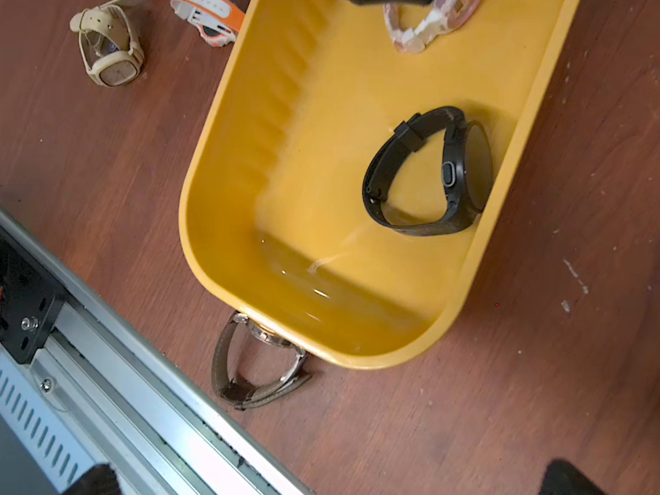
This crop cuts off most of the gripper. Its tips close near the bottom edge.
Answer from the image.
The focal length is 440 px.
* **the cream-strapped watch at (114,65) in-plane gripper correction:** 0.18 m left, 0.05 m up
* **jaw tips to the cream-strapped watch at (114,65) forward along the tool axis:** 0.31 m
